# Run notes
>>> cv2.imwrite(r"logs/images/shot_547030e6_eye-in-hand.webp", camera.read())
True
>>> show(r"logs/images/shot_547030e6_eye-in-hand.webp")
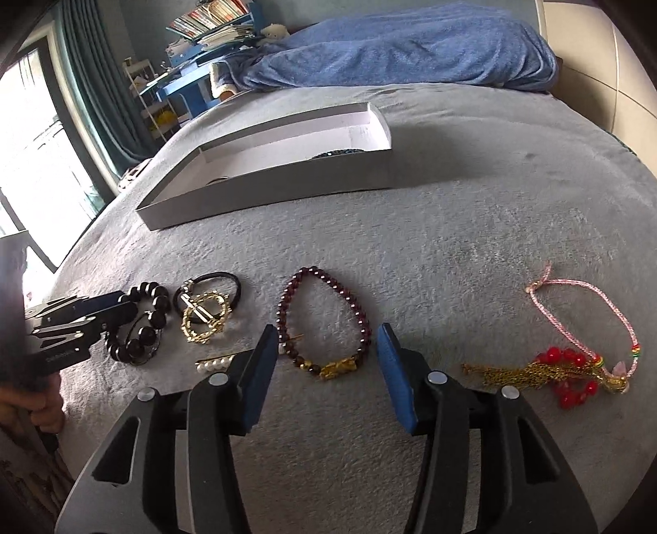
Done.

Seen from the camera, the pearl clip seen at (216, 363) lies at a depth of 129 mm.
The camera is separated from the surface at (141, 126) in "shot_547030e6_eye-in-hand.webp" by 1411 mm.
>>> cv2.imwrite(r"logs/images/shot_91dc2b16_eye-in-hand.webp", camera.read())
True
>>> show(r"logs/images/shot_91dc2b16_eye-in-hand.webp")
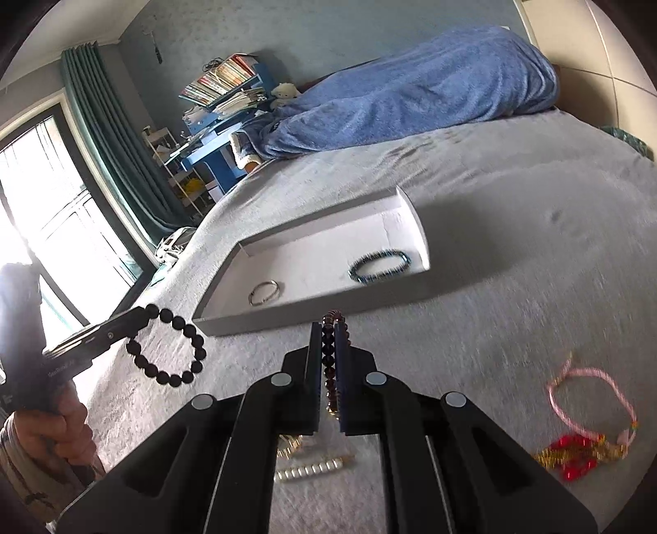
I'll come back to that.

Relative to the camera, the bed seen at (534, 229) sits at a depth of 220 mm.
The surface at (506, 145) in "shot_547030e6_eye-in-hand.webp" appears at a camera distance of 237 mm.
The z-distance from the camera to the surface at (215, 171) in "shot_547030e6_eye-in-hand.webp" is 335 mm.
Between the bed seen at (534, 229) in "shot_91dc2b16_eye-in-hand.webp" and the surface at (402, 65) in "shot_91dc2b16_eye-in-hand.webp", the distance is 981 mm.
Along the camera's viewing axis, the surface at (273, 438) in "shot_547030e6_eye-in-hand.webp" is 99 mm out.
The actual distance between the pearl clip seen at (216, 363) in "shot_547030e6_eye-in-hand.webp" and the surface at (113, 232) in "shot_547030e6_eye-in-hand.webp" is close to 370 mm.
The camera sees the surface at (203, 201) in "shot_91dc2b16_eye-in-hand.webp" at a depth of 2079 mm.
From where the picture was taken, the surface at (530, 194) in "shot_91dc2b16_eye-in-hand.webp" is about 266 mm away.
